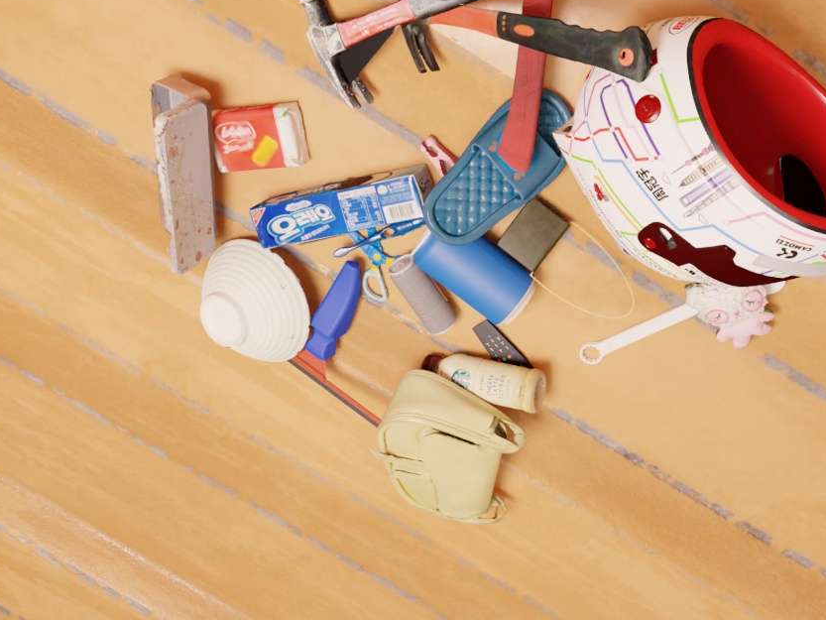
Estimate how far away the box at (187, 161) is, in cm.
110.4
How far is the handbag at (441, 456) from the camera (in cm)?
120.3
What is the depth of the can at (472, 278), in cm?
111.0
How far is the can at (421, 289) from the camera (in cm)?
115.2
